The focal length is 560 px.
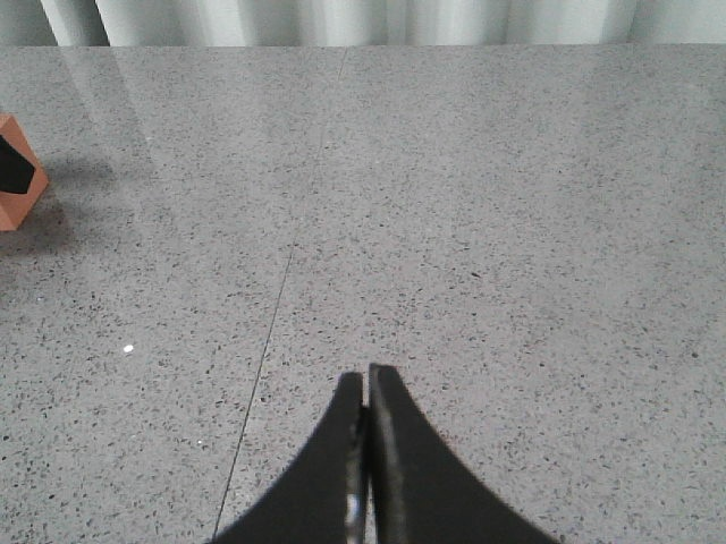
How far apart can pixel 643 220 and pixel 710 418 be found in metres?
0.156

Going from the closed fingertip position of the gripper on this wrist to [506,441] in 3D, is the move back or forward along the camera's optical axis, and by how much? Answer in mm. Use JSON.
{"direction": "forward", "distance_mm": 157}

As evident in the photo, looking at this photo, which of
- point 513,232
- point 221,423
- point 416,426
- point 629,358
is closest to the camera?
point 416,426

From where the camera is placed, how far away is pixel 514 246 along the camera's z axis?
0.376m

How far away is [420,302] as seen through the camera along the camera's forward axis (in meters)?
0.342

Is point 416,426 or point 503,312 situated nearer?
point 416,426

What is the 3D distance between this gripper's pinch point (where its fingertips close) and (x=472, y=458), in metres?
0.172

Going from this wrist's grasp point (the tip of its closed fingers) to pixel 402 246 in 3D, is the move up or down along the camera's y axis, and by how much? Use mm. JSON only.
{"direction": "up", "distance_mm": 40}

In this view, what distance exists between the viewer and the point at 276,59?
0.608 metres

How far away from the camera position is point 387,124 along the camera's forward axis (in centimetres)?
49.9

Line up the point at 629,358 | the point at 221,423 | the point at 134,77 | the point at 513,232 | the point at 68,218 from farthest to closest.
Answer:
the point at 134,77 > the point at 68,218 > the point at 513,232 > the point at 629,358 > the point at 221,423

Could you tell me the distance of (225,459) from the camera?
0.892 feet

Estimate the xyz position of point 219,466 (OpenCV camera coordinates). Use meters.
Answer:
(-0.067, 0.100, 0.270)

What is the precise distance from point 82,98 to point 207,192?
0.743 ft

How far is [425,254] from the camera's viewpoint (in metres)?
0.373

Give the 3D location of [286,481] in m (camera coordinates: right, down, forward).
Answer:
(-0.010, 0.030, 0.075)

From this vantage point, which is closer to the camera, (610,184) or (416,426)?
(416,426)

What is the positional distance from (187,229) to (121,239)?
45 millimetres

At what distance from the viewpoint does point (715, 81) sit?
535 mm

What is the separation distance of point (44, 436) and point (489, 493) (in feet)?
0.928

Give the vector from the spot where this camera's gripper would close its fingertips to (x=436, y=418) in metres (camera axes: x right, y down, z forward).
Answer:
(0.036, 0.049, 0.167)

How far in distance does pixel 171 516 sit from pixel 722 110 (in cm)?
53.0

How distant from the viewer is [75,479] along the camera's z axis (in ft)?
0.878

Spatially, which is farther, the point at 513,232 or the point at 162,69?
the point at 162,69

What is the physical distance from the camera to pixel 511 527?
0.063 meters

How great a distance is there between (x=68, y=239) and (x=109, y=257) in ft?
0.135

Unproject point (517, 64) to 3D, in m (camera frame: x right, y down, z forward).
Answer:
(0.163, -0.200, 0.577)
